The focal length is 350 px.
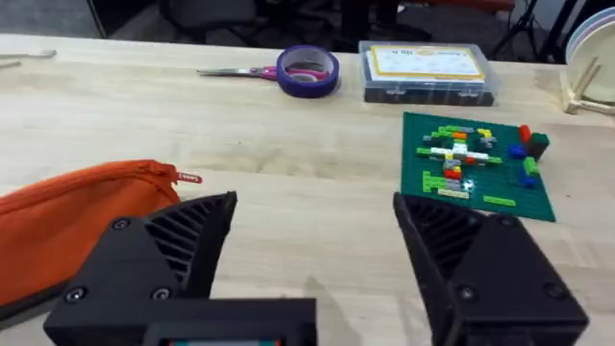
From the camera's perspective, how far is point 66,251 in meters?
0.286

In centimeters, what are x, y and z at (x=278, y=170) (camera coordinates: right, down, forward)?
(-4.0, 0.3, 41.7)

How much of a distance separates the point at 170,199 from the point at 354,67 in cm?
39.0

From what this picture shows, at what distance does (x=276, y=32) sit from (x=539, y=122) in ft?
6.952

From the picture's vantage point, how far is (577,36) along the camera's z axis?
50.9 cm

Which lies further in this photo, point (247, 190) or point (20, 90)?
point (20, 90)

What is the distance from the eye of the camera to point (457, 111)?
50.8 centimetres

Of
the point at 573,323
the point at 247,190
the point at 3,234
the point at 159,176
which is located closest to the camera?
the point at 573,323

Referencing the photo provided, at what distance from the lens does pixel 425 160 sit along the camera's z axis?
16.88 inches

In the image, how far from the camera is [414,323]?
293mm

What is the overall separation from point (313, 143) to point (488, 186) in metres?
0.212

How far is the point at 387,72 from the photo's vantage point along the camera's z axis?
1.680ft

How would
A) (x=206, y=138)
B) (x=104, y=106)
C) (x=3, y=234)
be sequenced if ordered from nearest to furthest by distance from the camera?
(x=3, y=234), (x=206, y=138), (x=104, y=106)

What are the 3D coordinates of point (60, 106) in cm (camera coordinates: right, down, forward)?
(-35.9, -8.8, 50.1)

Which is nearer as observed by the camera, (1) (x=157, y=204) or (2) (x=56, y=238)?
(2) (x=56, y=238)

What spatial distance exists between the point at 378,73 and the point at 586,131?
0.971ft

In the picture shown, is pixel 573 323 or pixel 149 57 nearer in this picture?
pixel 573 323

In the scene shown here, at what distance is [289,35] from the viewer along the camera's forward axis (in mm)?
2390

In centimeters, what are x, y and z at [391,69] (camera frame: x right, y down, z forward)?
(11.8, -14.5, 51.9)

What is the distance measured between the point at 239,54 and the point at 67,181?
406mm

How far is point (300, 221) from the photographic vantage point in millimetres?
364

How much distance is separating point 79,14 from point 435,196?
131.33 inches

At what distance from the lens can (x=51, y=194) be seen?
27.5 cm
